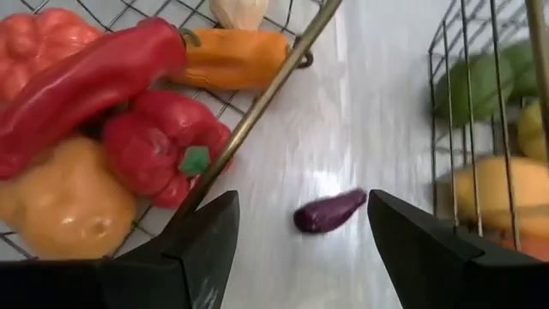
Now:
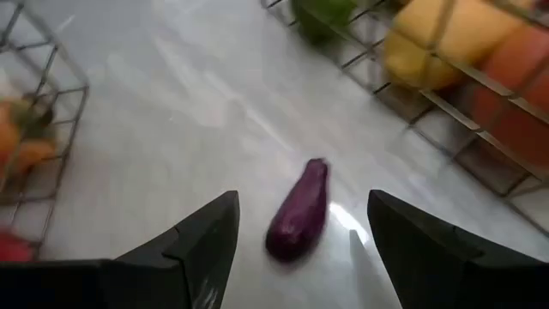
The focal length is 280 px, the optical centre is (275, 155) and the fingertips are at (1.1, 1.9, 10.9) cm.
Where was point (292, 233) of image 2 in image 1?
[315, 222]
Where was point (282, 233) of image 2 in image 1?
[309, 216]
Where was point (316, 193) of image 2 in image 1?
[344, 211]
